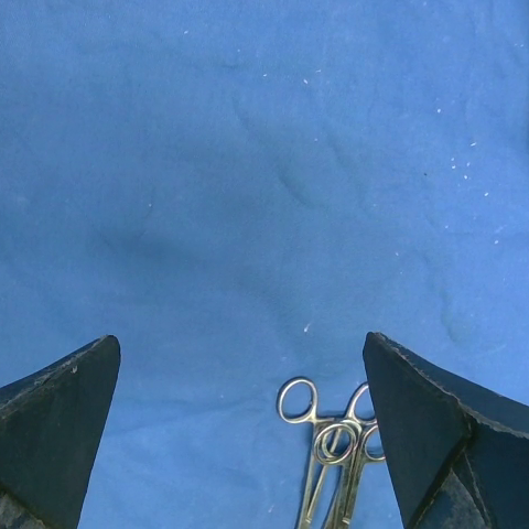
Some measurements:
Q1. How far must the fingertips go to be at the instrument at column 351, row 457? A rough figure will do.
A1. 6 in

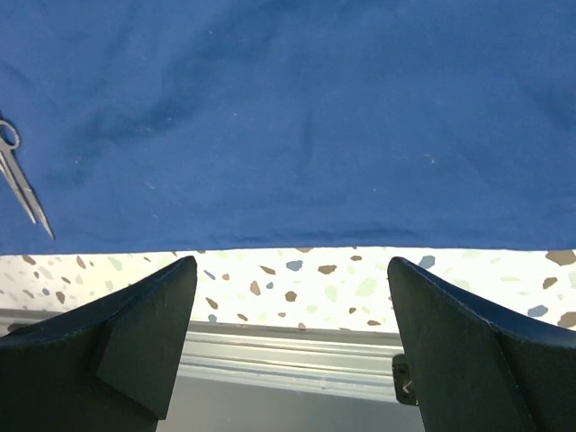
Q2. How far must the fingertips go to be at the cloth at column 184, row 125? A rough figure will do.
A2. 7 in

